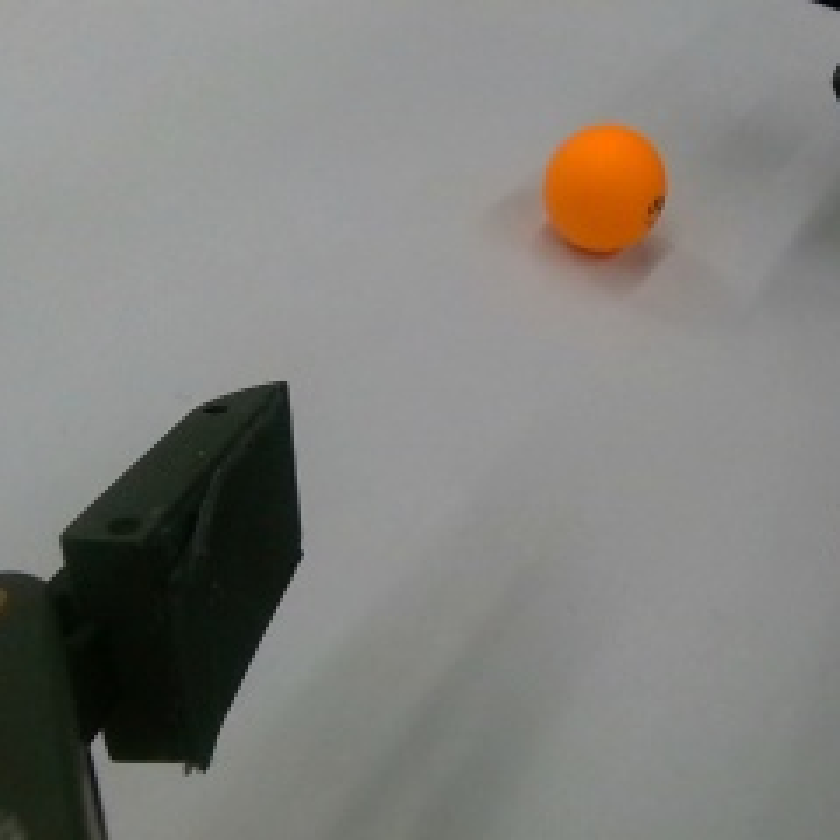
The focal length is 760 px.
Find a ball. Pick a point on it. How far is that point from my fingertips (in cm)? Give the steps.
Where the fingertips would meet: at (565, 433), depth ≈ 11.2 cm
Ball: at (607, 187), depth ≈ 23.4 cm
Ahead = object depth − fingertip depth = 23.4 − 11.2 = 12.2 cm
Right of the fingertips ≈ 2.4 cm
Down from the fingertips ≈ -7.4 cm
Distance = √(ahead² + right² + down²) = √(12.2² + 2.4² + (-7.4)²) = 14.5 cm
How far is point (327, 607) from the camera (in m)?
0.17
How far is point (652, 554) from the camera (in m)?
0.19
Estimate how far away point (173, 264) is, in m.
0.23
